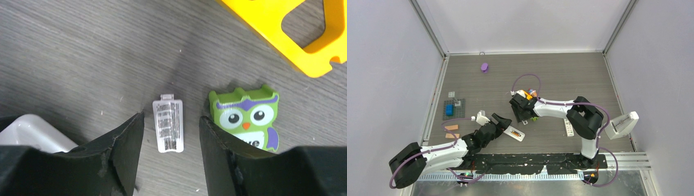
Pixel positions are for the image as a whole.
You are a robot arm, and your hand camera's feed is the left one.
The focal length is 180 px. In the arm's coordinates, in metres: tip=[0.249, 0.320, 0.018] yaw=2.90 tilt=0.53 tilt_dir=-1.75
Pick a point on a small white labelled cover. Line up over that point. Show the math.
Small white labelled cover: at (168, 126)
Going straight down, the gripper lands at: (170, 117)
Error right in the image ≈ -0.003 m
Error up in the image ≈ -0.009 m
Image right, in the arm's axes = (cos(yaw), sin(yaw)) = (cos(2.90), sin(2.90)) = (-0.971, 0.239)
Image up, in the arm's axes = (-sin(yaw), cos(yaw)) = (-0.239, -0.971)
Move = error right · image right + error up · image up = -0.003 · (-0.971, 0.239) + (-0.009) · (-0.239, -0.971) = (0.005, 0.008) m
Goal = tip + move = (0.249, 0.320) + (0.005, 0.008) = (0.254, 0.328) m
Distance to move = √(0.005² + 0.008²) = 0.009 m
Already lined up (within 0.02 m)? 0.009 < 0.02, so yes
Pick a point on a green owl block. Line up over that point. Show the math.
Green owl block: at (245, 118)
Going straight down, the gripper lands at: (170, 117)
Error right in the image ≈ 0.057 m
Error up in the image ≈ 0.008 m
Image right, in the arm's axes = (cos(yaw), sin(yaw)) = (cos(2.90), sin(2.90)) = (-0.971, 0.239)
Image up, in the arm's axes = (-sin(yaw), cos(yaw)) = (-0.239, -0.971)
Move = error right · image right + error up · image up = 0.057 · (-0.971, 0.239) + 0.008 · (-0.239, -0.971) = (-0.057, 0.006) m
Goal = tip + move = (0.249, 0.320) + (-0.057, 0.006) = (0.192, 0.326) m
Distance to move = √((-0.057)² + 0.006²) = 0.057 m
Already lined up (within 0.02 m)? 0.057 ≥ 0.02, so no
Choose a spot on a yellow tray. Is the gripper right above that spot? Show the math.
Yellow tray: at (286, 36)
Going straight down, the gripper lands at: (170, 117)
Error right in the image ≈ 0.075 m
Error up in the image ≈ 0.066 m
Image right, in the arm's axes = (cos(yaw), sin(yaw)) = (cos(2.90), sin(2.90)) = (-0.971, 0.239)
Image up, in the arm's axes = (-sin(yaw), cos(yaw)) = (-0.239, -0.971)
Move = error right · image right + error up · image up = 0.075 · (-0.971, 0.239) + 0.066 · (-0.239, -0.971) = (-0.089, -0.046) m
Goal = tip + move = (0.249, 0.320) + (-0.089, -0.046) = (0.160, 0.274) m
Distance to move = √((-0.089)² + (-0.046)²) = 0.100 m
Lined up (within 0.02 m)? 0.100 ≥ 0.02, so no
